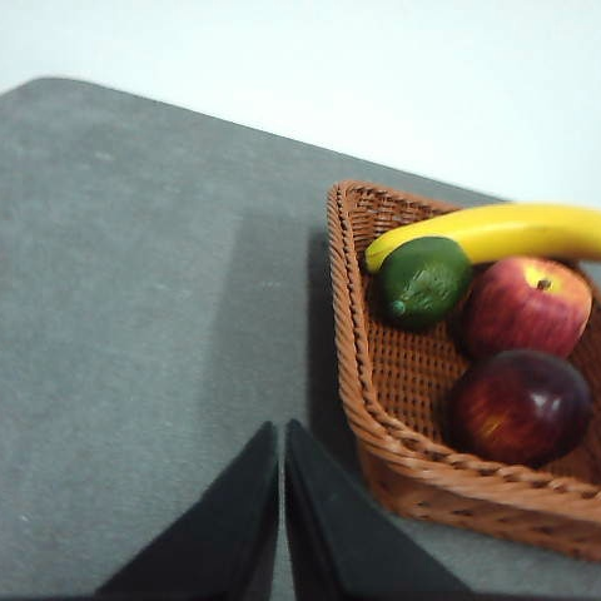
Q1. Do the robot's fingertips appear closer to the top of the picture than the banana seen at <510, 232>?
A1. No.

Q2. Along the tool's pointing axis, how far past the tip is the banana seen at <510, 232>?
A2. 299 mm.

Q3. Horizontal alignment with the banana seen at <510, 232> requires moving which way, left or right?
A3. Right.

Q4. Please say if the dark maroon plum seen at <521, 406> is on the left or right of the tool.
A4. Right.

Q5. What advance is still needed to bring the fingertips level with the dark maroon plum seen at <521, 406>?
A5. 130 mm.

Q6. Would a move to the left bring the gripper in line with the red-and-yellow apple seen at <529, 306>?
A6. No.

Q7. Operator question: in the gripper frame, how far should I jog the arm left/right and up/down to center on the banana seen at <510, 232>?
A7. 164 mm right, then 27 mm down.

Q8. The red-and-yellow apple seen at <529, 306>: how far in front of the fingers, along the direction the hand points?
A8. 204 mm.

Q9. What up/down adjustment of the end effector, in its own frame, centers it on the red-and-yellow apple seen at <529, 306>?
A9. 48 mm down.

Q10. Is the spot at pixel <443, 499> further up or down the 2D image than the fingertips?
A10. Down.

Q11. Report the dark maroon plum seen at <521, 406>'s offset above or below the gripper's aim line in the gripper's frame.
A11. 70 mm down.

